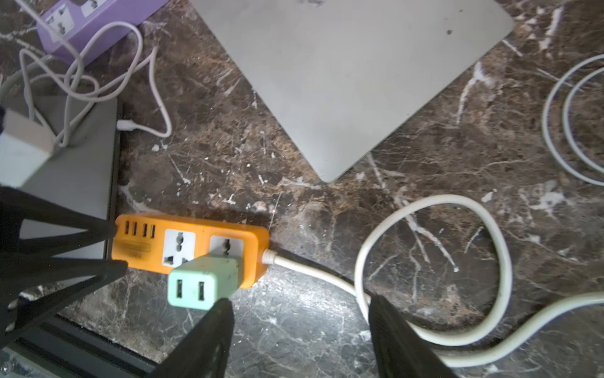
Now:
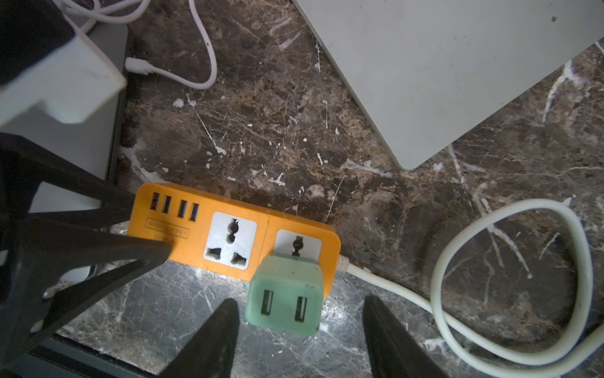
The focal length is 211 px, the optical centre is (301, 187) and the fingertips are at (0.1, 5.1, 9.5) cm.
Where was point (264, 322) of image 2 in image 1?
[178, 303]
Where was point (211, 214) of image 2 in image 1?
[164, 231]
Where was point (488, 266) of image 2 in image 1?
[414, 262]
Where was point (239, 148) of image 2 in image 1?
[199, 177]
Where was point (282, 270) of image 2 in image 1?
[194, 264]
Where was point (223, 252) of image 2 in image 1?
[174, 259]
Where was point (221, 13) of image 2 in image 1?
[181, 74]
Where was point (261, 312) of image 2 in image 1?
[176, 296]
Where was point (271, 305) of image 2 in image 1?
[182, 290]
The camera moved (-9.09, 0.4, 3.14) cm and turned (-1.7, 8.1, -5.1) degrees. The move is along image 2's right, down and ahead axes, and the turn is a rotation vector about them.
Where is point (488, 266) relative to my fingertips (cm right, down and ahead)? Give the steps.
Match in image 1: (414, 262)
Lens distortion: small
With the camera's turn undone = (414, 262) rotated by (1.7, -8.1, 5.1) degrees = (371, 259)
Disparity in x = 371 - 488 = -117 px
Pixels from centre = 371 - 301 = 70 px
Depth = (focal length * move right - pixels from centre * move ahead) / disparity = (211 * (-9.09) - 70 * 3.14) / (-117) = (-1917.99 - 219.8) / (-117) = -2137.79 / (-117) = 18.3 cm
Right of the camera: about 16.3 cm
Down from the camera: about 6.4 cm
From the fingertips = (right, down, depth) - fingertips = (16.3, 6.4, 18.3) - (0.1, 5.1, 9.5) = (16.2, 1.3, 8.8) cm
Would the fingertips close on that exact spot? no
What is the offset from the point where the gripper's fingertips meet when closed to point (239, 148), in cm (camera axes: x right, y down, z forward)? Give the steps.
Match in image 1: (199, 177)
Lens distortion: small
With the camera's turn undone = (199, 177) rotated by (1.7, -8.1, 5.1) degrees = (161, 158)
Disparity in x = 161 - 239 = -78 px
Pixels from centre = 161 - 301 = -140 px
Depth = (focal length * move right - pixels from centre * move ahead) / disparity = (211 * (-9.09) - (-140) * 3.14) / (-78) = (-1917.99 - (-439.6)) / (-78) = -1478.39 / (-78) = 19.0 cm
Right of the camera: about -5.6 cm
Down from the camera: about -3.3 cm
From the fingertips = (right, down, depth) - fingertips = (-5.6, -3.3, 19.0) - (0.1, 5.1, 9.5) = (-5.7, -8.4, 9.5) cm
Would the fingertips close on that exact spot? no
